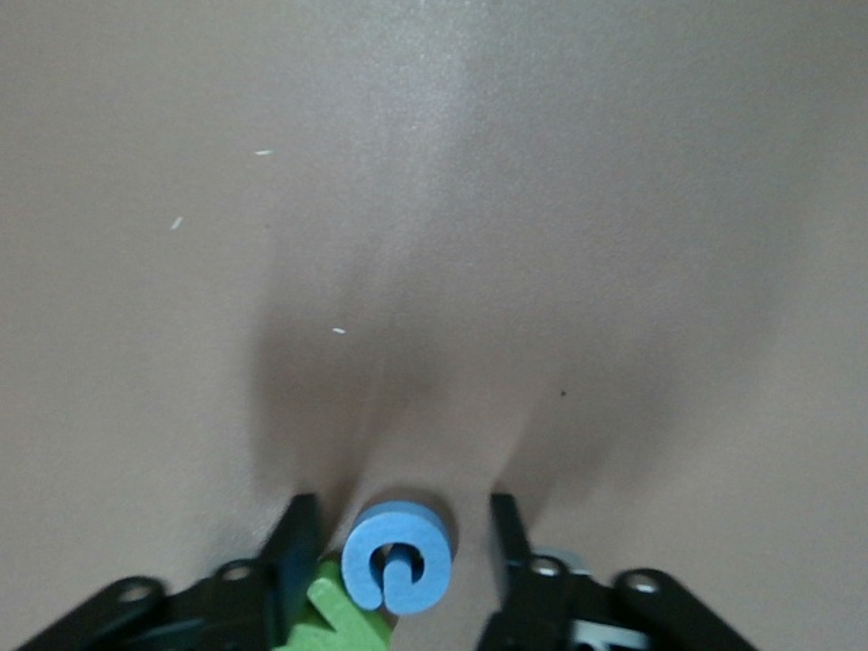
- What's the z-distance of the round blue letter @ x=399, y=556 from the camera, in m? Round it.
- Depth: 0.15 m.
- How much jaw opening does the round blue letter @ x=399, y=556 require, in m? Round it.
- That'd be about 0.03 m.
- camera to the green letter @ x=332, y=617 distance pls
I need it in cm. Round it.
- Depth: 15 cm.
